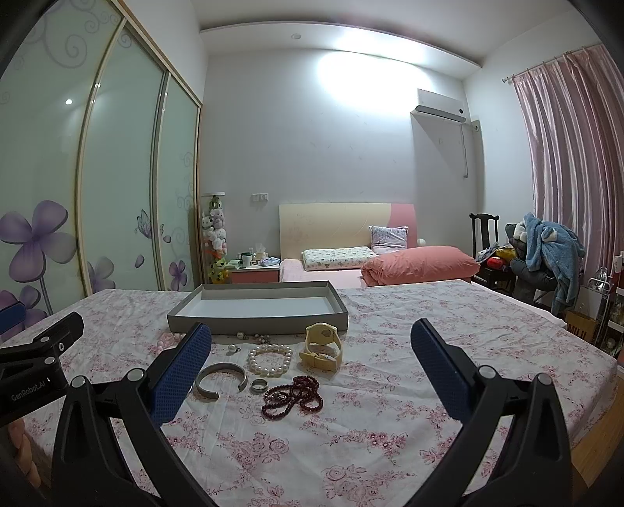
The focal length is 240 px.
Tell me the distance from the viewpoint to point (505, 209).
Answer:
approximately 216.0 cm
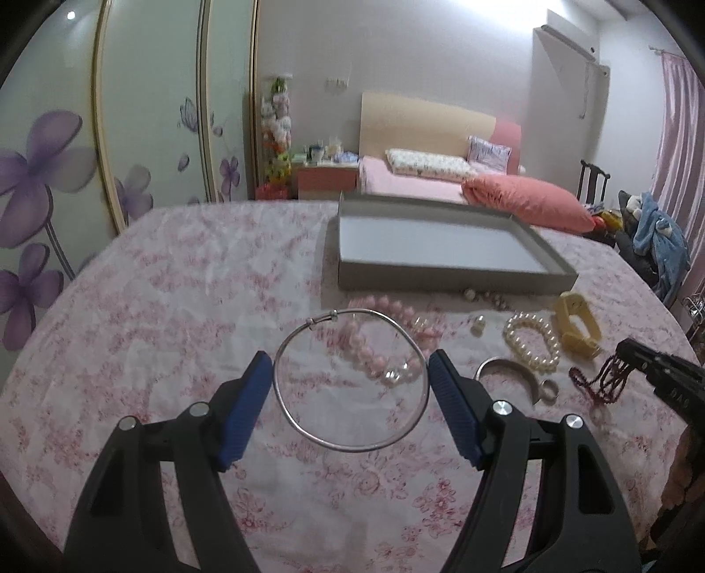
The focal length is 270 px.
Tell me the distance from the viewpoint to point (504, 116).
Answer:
approximately 178.0 cm
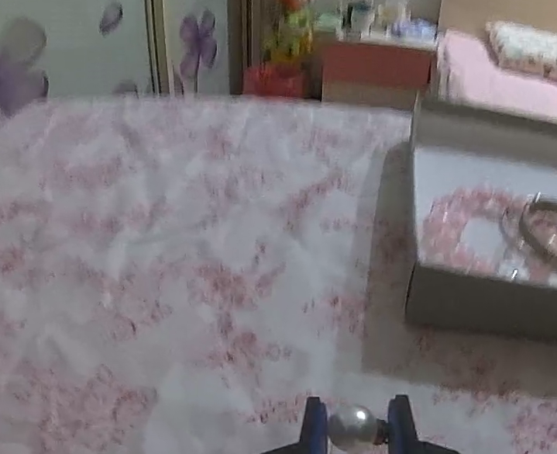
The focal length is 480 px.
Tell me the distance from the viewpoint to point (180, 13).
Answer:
approximately 151.8 cm
